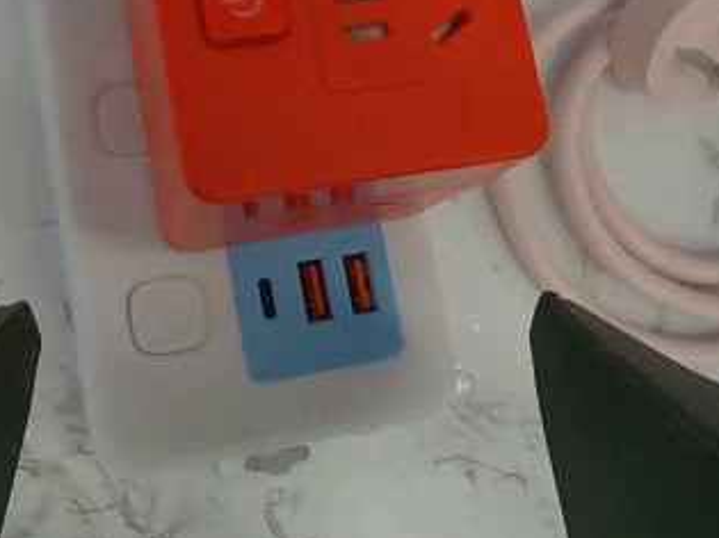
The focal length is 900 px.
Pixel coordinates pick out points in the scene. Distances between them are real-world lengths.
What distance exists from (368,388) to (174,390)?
0.04m

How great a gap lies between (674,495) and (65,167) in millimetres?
130

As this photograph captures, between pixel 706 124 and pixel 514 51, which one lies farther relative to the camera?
pixel 706 124

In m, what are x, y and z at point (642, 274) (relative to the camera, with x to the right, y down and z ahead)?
(0.073, 0.001, 0.240)

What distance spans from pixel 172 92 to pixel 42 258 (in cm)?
9.3

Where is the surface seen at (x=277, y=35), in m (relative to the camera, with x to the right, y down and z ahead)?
(-0.012, -0.035, 0.131)

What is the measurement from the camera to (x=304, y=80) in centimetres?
13.2

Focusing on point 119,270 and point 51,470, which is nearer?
point 119,270

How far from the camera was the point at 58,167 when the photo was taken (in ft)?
0.58

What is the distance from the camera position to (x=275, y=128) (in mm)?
131

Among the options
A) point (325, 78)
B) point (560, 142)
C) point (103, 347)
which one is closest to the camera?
point (325, 78)

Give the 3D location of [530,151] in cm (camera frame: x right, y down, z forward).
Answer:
(2.6, -1.8, 14.1)

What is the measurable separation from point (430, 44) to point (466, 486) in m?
0.13

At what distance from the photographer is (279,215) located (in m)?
0.15

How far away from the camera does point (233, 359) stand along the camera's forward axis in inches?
7.23

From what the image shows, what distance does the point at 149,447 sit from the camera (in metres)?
0.18

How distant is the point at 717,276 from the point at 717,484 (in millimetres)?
171

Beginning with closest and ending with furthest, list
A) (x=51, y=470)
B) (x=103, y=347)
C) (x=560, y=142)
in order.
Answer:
(x=103, y=347)
(x=51, y=470)
(x=560, y=142)

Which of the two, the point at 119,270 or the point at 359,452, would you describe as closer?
the point at 119,270

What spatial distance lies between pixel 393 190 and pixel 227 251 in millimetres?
51

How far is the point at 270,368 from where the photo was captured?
185 millimetres

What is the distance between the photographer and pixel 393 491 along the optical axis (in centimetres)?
22.2

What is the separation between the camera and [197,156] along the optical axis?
12.9 centimetres
